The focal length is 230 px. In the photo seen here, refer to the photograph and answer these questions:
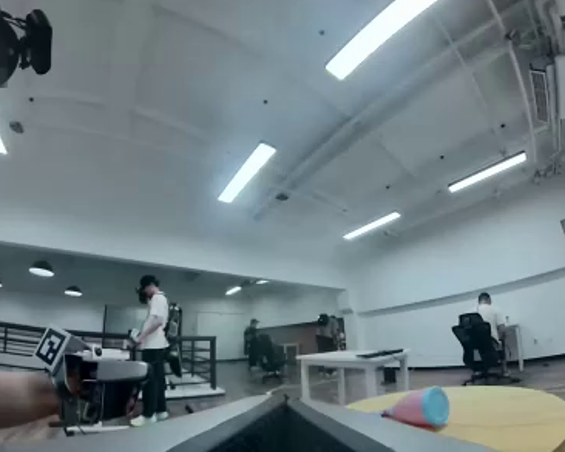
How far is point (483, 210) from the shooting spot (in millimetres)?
4368

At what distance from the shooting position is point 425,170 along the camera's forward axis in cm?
436.3

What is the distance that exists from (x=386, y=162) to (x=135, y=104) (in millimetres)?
4378

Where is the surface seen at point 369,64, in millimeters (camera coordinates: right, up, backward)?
(1119, 2183, -2787)

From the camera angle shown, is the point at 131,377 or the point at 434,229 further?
the point at 434,229

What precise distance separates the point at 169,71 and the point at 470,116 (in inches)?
175.99

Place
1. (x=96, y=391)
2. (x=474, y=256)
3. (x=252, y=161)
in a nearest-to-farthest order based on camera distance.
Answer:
(x=96, y=391) → (x=252, y=161) → (x=474, y=256)

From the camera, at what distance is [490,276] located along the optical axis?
3930 millimetres

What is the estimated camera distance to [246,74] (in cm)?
298.0

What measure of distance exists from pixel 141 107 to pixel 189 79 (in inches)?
35.23

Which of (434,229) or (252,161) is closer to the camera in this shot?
(252,161)

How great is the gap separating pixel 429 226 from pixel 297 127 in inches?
163.92

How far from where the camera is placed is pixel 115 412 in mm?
248

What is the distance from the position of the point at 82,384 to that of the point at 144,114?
404.6cm

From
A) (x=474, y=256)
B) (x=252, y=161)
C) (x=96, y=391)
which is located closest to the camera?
(x=96, y=391)

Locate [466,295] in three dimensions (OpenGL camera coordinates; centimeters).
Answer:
(418.1, -139.6, -426.4)

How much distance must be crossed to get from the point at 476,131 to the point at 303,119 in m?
2.992

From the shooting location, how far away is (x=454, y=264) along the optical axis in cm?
467.4

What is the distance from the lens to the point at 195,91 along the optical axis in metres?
3.120

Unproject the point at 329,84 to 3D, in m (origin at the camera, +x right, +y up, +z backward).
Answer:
(0.640, 2.007, -3.102)

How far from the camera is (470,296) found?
4194mm

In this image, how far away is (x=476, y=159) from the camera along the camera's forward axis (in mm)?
3620
